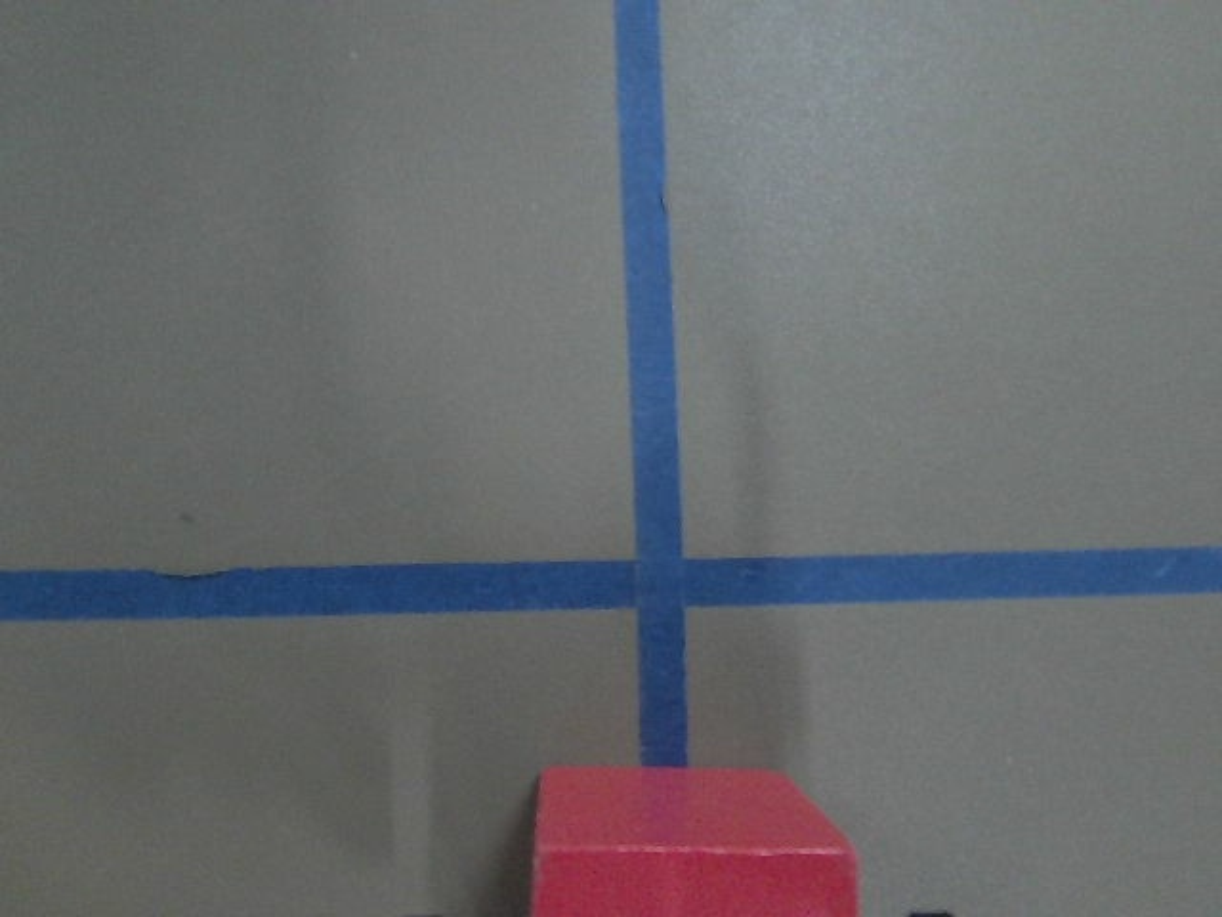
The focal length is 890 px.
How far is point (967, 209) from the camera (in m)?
0.197
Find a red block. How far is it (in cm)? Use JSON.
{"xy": [634, 841], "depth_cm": 13.6}
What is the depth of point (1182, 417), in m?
0.195
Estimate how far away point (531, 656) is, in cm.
18.3
